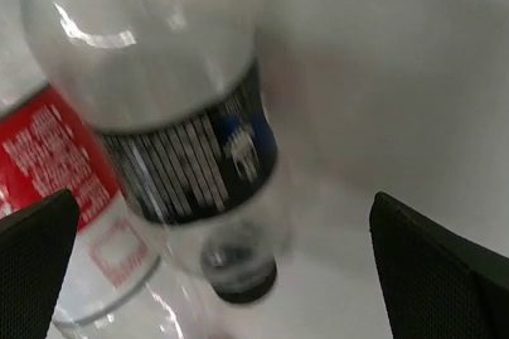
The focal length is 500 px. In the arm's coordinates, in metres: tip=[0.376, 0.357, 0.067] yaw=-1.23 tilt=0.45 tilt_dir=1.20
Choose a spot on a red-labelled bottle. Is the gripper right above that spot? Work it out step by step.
Red-labelled bottle: pixel (4, 173)
Going straight down, the gripper lands at: (225, 191)
Offset right in the picture ≈ -0.082 m
Offset up in the picture ≈ -0.011 m, ignoring height (the point only appears above the landing spot because of the viewpoint)
Picture right, in the arm's axes = (cos(yaw), sin(yaw)) = (cos(-1.23), sin(-1.23)) = (0.334, -0.942)
Picture up, in the arm's axes = (-sin(yaw), cos(yaw)) = (0.942, 0.334)
Move = offset right * picture right + offset up * picture up = -0.082 * (0.334, -0.942) + (-0.011) * (0.942, 0.334) = (-0.038, 0.074) m
Target = tip + move = (0.376, 0.357) + (-0.038, 0.074) = (0.338, 0.431) m
Length of the move = sqrt((-0.038)^2 + 0.074^2) = 0.083 m
Lined up (within 0.02 m)? 0.083 >= 0.02, so no
